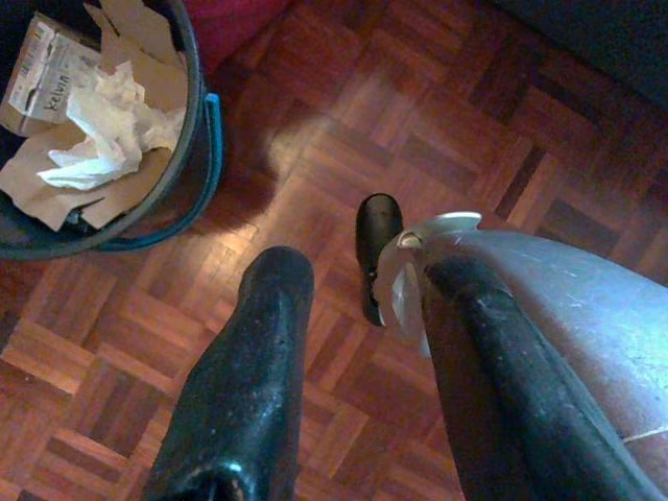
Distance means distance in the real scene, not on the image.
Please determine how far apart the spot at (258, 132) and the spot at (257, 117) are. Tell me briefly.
Best guess: 2.2 cm.
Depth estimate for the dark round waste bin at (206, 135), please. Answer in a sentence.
The depth is 40.7 cm.
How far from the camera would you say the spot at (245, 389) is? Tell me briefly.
Around 5.7 cm.
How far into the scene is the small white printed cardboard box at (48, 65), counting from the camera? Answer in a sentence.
The camera is 46.3 cm from the small white printed cardboard box at (48, 65).
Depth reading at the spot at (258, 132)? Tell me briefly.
Estimated at 62.6 cm.
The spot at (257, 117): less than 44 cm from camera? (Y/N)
N
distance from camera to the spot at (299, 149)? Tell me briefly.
62.9 cm.
